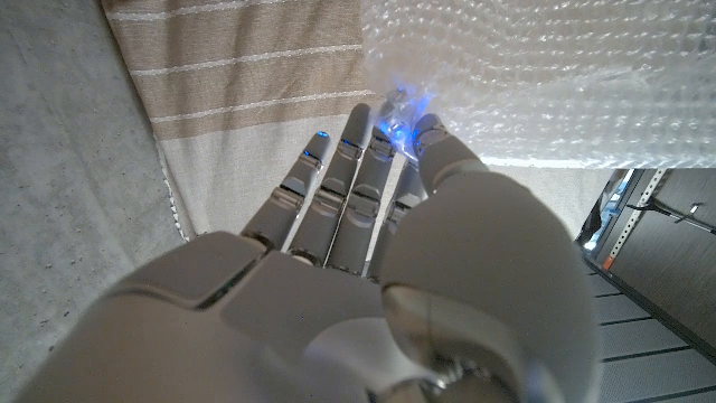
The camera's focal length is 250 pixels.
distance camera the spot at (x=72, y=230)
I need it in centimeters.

51.1 cm

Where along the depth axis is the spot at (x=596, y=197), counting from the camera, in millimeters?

1020 mm

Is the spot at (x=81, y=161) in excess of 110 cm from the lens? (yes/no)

No

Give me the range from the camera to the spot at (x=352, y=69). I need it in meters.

0.708 m

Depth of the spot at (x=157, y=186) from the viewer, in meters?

0.764 m

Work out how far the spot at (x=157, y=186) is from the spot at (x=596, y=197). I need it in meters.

1.614 m

